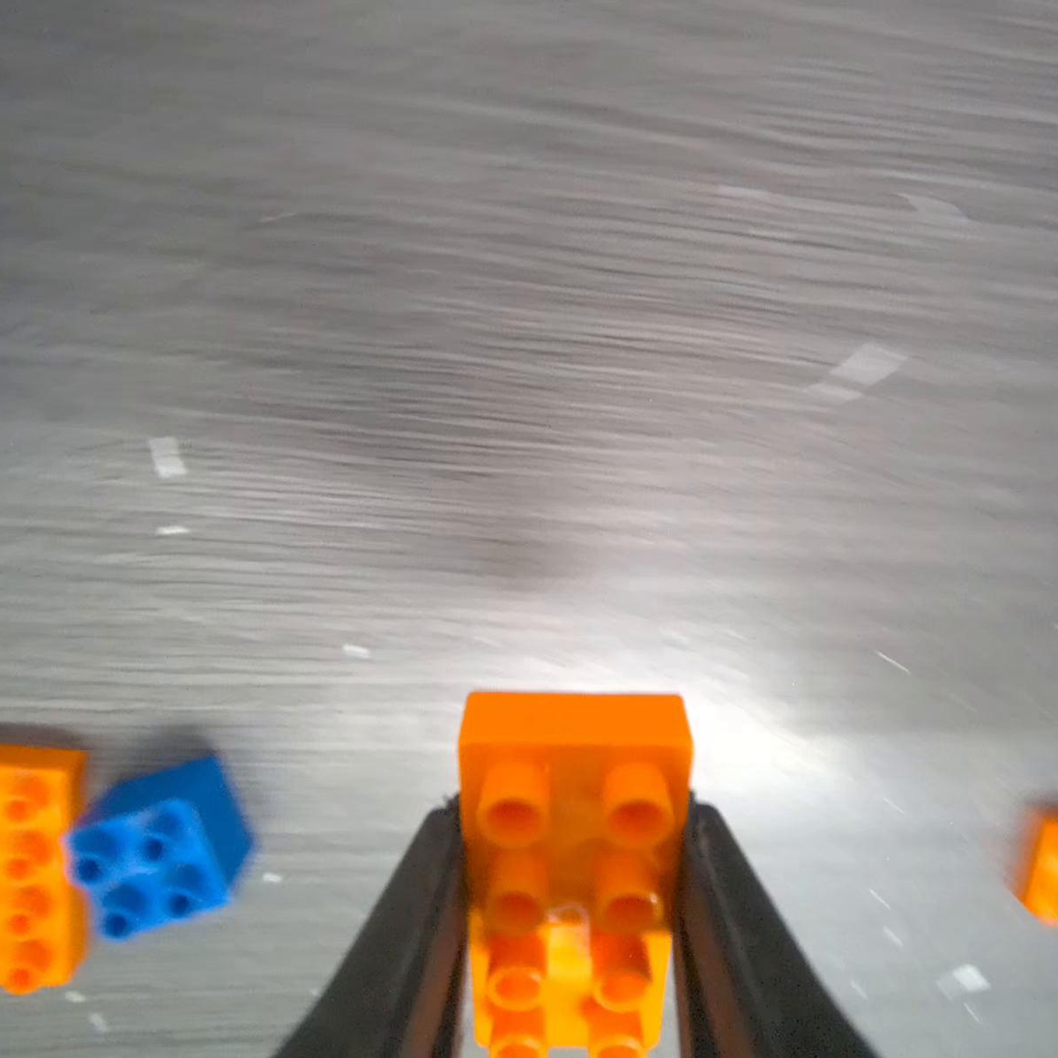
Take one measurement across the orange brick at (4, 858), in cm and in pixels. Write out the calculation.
Real size ≈ 6.2 cm
Edge pixels: (4, 745), (5, 989)
Apparent size = √((5 − 4)² + (989 − 745)²) = 244 px
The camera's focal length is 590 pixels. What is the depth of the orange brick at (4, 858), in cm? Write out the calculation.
Depth = focal length × real size / apparent size = 590 × 6.2 / 244 = 15.0 cm
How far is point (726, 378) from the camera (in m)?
0.164
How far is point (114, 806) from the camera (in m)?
0.153
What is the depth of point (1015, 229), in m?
0.166
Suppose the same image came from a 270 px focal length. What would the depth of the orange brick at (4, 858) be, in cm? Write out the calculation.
Depth = focal length × real size / apparent size = 270 × 6.2 / 244 = 6.9 cm
